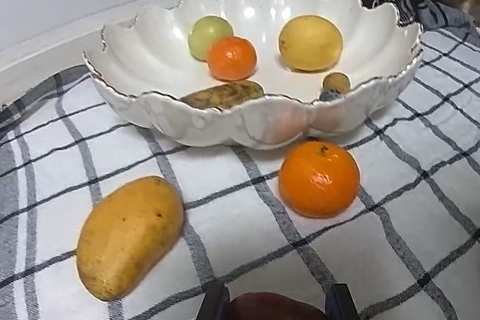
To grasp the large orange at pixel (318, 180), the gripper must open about 4.8 cm.
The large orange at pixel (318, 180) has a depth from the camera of 19.8 cm.
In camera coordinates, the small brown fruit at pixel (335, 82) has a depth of 28.9 cm.
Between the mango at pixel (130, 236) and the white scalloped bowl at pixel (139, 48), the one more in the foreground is the mango.
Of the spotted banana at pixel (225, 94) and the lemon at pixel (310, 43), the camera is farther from the lemon.
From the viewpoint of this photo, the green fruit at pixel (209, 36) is 33.6 cm away.
